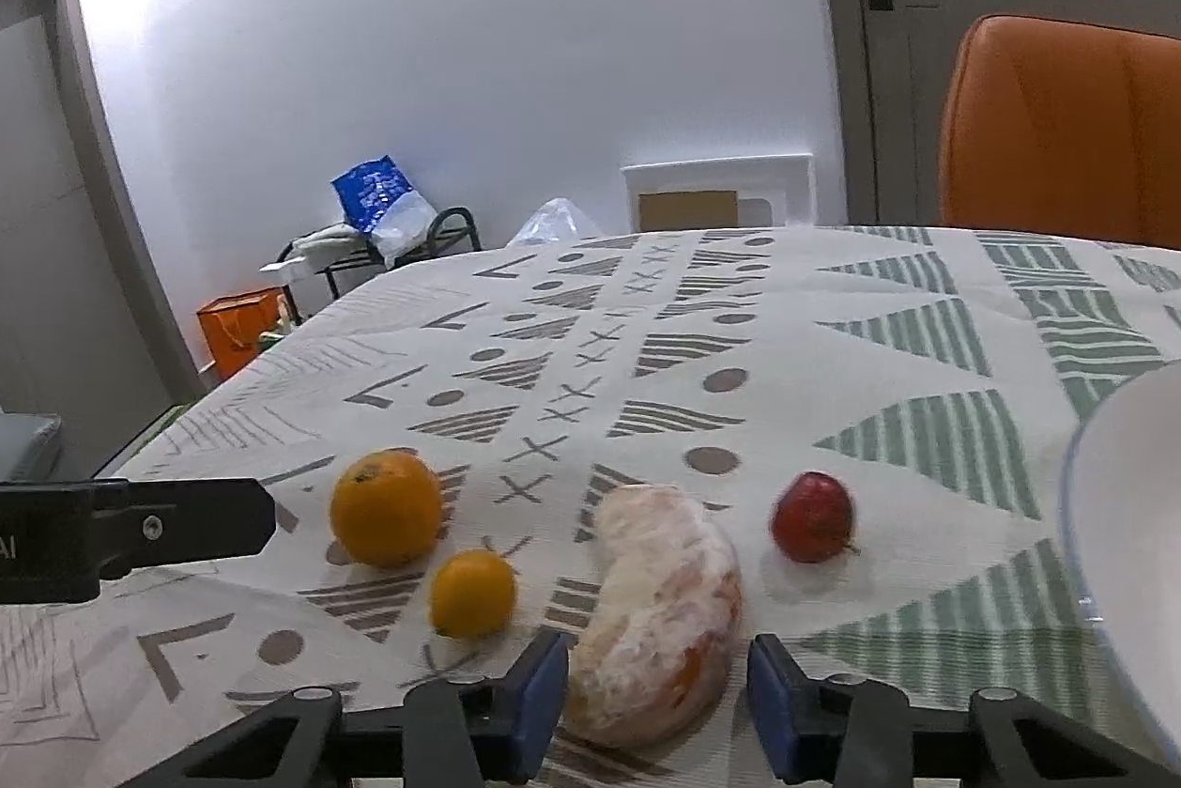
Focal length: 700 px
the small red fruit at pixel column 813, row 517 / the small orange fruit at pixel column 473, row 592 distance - 4 inches
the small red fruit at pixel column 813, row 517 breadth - 1 inch
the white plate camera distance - 6 inches
